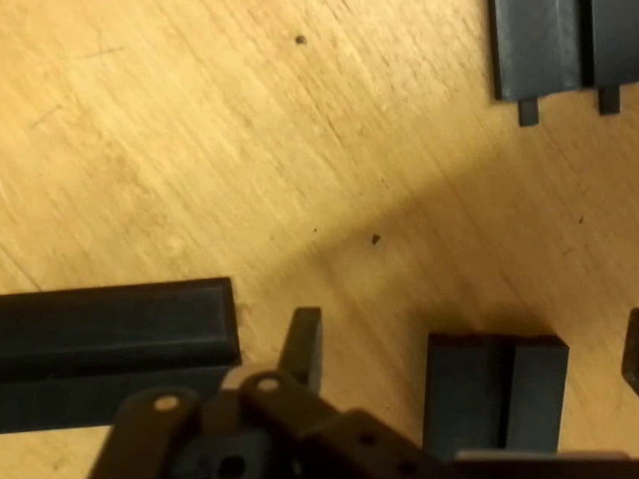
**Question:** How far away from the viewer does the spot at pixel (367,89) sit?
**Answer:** Somewhere near 24.7 cm.

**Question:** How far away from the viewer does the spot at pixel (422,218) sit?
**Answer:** Somewhere near 25.8 cm.

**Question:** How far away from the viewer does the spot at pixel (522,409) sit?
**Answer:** Somewhere near 25.9 cm.

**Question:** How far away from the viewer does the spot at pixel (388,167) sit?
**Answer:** Somewhere near 25.4 cm.

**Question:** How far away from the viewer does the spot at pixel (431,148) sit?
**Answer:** Somewhere near 25.1 cm.

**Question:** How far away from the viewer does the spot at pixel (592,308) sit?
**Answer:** Somewhere near 26.2 cm.

